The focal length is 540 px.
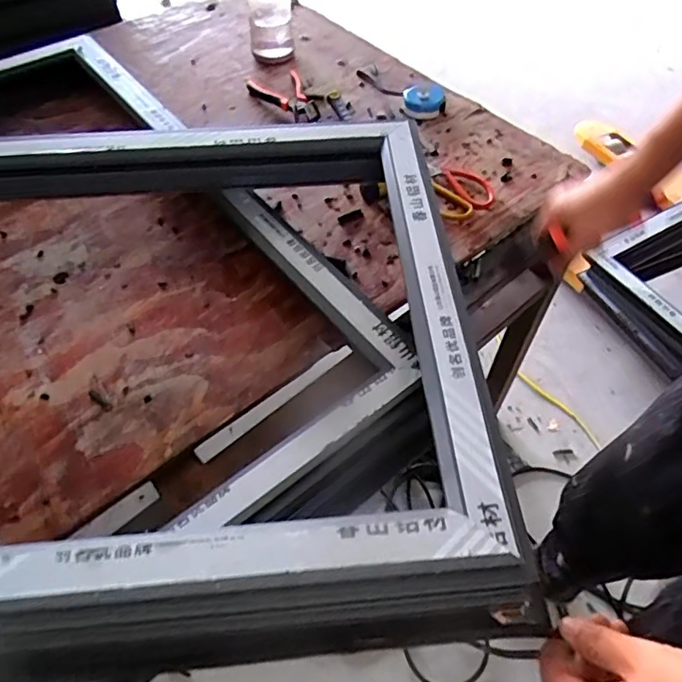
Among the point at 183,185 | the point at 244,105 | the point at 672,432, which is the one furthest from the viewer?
the point at 244,105

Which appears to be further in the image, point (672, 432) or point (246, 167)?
point (246, 167)

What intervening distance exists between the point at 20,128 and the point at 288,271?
23.96 inches

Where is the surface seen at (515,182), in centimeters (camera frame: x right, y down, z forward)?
(26.2, -23.8, 78.8)

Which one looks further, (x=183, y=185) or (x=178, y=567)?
(x=183, y=185)

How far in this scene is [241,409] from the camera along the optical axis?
0.581m

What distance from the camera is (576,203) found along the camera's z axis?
517mm

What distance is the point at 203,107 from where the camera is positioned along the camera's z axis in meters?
0.906

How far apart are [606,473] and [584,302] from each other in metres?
0.970

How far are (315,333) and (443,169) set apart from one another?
35.9cm

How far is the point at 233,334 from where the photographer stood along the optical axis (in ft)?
2.075

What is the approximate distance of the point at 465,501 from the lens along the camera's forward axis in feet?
1.200

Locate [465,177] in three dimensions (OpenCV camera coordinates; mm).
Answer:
(189, -248, 796)

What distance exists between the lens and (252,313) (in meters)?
0.652

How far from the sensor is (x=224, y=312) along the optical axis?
655mm

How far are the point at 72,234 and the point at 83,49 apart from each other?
0.346 meters

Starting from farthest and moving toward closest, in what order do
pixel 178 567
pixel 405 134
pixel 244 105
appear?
pixel 244 105, pixel 405 134, pixel 178 567

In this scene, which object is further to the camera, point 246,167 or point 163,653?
point 246,167

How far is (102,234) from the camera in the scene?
73.0 cm

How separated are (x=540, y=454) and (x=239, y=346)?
3.246 feet

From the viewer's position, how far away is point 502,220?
740mm

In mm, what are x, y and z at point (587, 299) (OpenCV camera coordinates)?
(699, -118, 1509)

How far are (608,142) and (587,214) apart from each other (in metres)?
1.756
